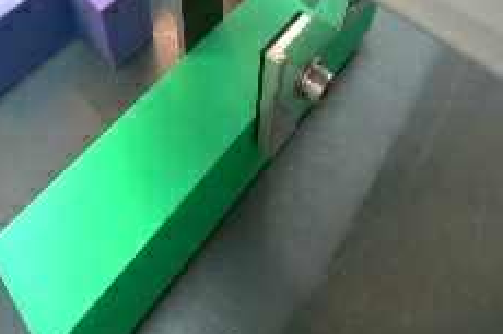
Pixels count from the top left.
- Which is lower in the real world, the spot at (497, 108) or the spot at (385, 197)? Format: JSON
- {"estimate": "spot at (385, 197)"}
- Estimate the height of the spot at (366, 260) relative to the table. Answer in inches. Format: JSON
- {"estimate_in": 0.8}
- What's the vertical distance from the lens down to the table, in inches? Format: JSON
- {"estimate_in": 5.6}
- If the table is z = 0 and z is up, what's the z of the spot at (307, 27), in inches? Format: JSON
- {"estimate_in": 2.3}
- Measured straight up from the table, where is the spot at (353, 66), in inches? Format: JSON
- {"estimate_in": 0.0}
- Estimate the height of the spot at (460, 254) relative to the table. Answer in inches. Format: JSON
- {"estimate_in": 1.7}
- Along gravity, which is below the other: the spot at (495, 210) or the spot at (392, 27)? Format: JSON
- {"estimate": "spot at (392, 27)"}
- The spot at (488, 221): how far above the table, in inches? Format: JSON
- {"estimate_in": 1.8}
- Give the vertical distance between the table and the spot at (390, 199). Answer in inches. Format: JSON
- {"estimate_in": 0.7}
